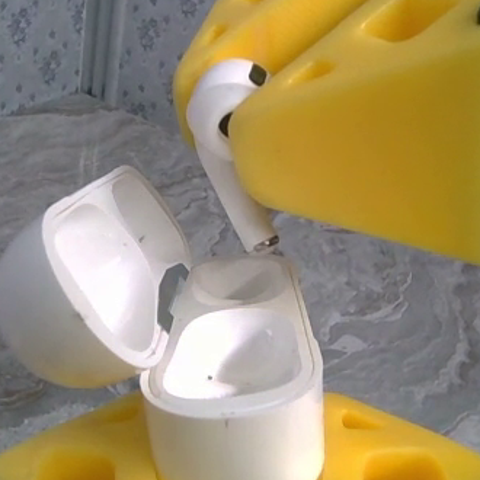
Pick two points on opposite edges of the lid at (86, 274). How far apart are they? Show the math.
Actual span: about 2.1 cm
Opposite edges: (49, 207), (141, 370)
Apparent span = sqrt((141 - 49)^2 + (370 - 207)^2) = 187 px
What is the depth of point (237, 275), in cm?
9.4
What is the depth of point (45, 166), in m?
0.637
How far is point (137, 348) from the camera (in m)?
0.065
